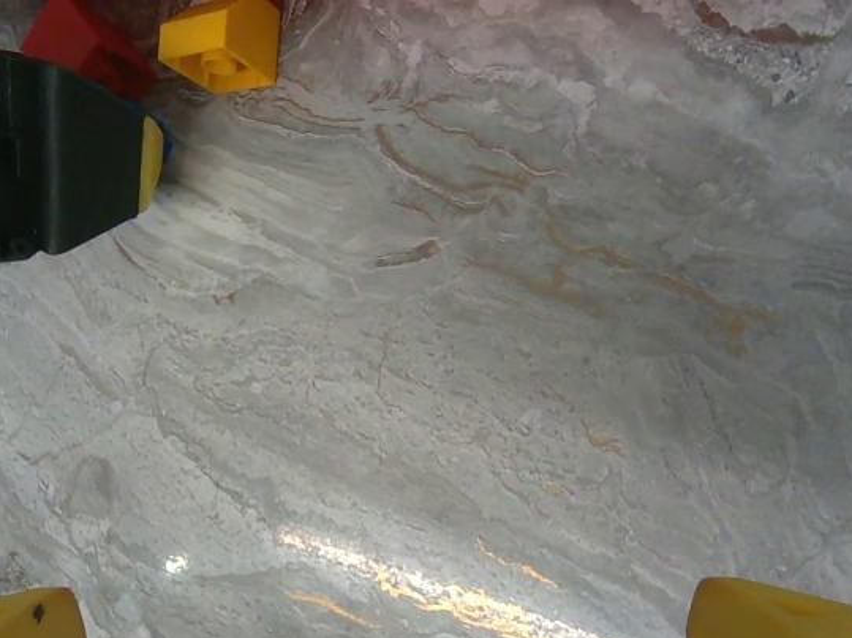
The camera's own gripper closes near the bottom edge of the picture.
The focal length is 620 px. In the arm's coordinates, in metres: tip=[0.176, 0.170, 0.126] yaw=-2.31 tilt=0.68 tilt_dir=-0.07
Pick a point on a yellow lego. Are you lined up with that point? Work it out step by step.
Yellow lego: at (222, 43)
Going straight down, the gripper lands at: (546, 513)
Offset right in the image ≈ -0.097 m
Offset up in the image ≈ 0.162 m
Image right, in the arm's axes = (cos(yaw), sin(yaw)) = (cos(-2.31), sin(-2.31)) = (-0.674, -0.739)
Image up, in the arm's axes = (-sin(yaw), cos(yaw)) = (0.739, -0.674)
Move = offset right · image right + offset up · image up = -0.097 · (-0.674, -0.739) + 0.162 · (0.739, -0.674) = (0.185, -0.038) m
Goal = tip + move = (0.176, 0.170) + (0.185, -0.038) = (0.361, 0.132) m
Length of the move = √(0.185² + (-0.038)²) = 0.189 m
Lined up (within 0.02 m)? 0.189 ≥ 0.02, so no
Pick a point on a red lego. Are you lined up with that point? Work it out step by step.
Red lego: at (70, 35)
Going straight down, the gripper lands at: (546, 513)
Offset right in the image ≈ -0.175 m
Offset up in the image ≈ 0.189 m
Image right, in the arm's axes = (cos(yaw), sin(yaw)) = (cos(-2.31), sin(-2.31)) = (-0.674, -0.739)
Image up, in the arm's axes = (-sin(yaw), cos(yaw)) = (0.739, -0.674)
Move = offset right · image right + offset up · image up = -0.175 · (-0.674, -0.739) + 0.189 · (0.739, -0.674) = (0.258, 0.002) m
Goal = tip + move = (0.176, 0.170) + (0.258, 0.002) = (0.434, 0.172) m
Length of the move = √(0.258² + 0.002²) = 0.258 m
Lined up (within 0.02 m)? 0.258 ≥ 0.02, so no
